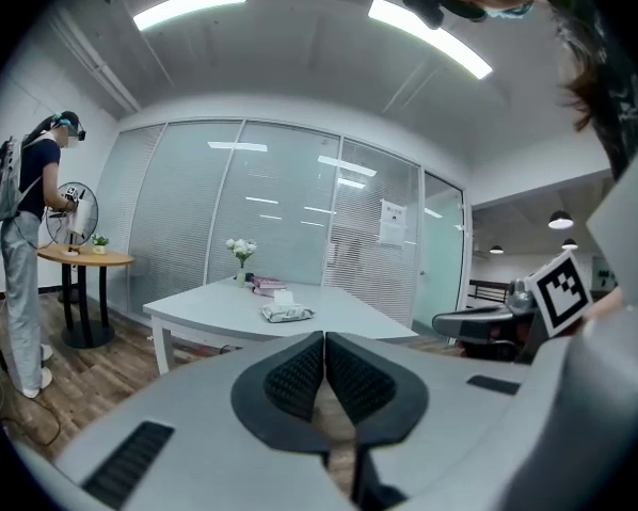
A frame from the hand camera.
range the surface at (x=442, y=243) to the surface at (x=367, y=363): 8.2ft
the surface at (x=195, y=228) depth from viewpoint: 4.4ft
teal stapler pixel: No teal stapler in view
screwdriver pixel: No screwdriver visible
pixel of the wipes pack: (x=287, y=314)
